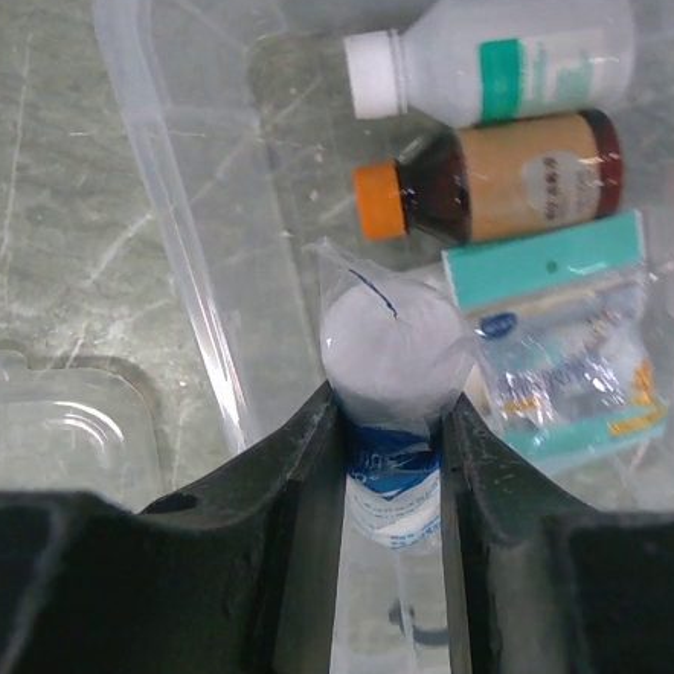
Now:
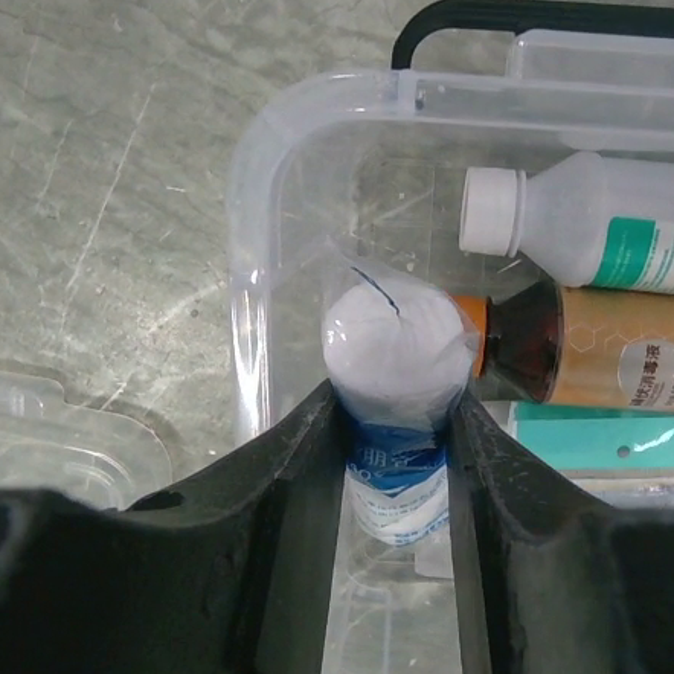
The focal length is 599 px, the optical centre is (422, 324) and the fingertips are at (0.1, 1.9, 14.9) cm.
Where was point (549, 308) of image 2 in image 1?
[450, 153]
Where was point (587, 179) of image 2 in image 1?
[453, 22]
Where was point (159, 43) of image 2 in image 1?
out of view
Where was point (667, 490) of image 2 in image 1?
[601, 295]
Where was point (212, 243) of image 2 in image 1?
[128, 178]
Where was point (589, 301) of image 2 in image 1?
[484, 137]
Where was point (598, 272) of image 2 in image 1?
[483, 106]
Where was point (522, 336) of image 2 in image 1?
[433, 186]
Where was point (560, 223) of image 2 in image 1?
[438, 70]
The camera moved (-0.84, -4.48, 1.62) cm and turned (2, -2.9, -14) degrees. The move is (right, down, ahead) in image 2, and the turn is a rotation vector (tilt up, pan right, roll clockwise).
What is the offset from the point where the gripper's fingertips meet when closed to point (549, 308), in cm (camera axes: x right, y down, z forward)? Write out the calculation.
In image 1: (450, 153)
Lens distortion: small
Corrected for the turn = (450, 153) rotated by (-2, 2.9, 14) degrees = (518, 190)
Disparity in y = 190 - 308 = -118 px
Pixels from centre = 190 - 324 = -134 px
Depth = (focal length * move down - pixels from centre * move ahead) / disparity = (599 * (-4.48) - (-134) * 1.62) / (-118) = (-2683.52 - (-217.08)) / (-118) = -2466.44 / (-118) = 20.9 cm
Right of the camera = (x - centre x) * depth / focal length = (549 - 422) * 20.9 / 599 = 4.4 cm
Down from the camera = (y - centre y) * depth / focal length = (308 - 324) * 20.9 / 599 = -0.6 cm
From the fingertips = (right, down, depth) - fingertips = (4.4, -0.6, 20.9) - (0.1, 1.9, 14.9) = (4.3, -2.5, 6.0) cm
Would closing now pinch that exact spot? no
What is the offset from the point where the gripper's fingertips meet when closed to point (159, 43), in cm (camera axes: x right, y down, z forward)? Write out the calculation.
In image 1: out of view, so can't triangulate
Depth by eye ~ 21.4 cm
Right of the camera ~ -9.5 cm
Down from the camera ~ -10.2 cm
From the fingertips = (right, down, depth) - fingertips = (-9.5, -10.2, 21.4) - (0.1, 1.9, 14.9) = (-9.6, -12.1, 6.5) cm
Would closing now pinch that exact spot? no
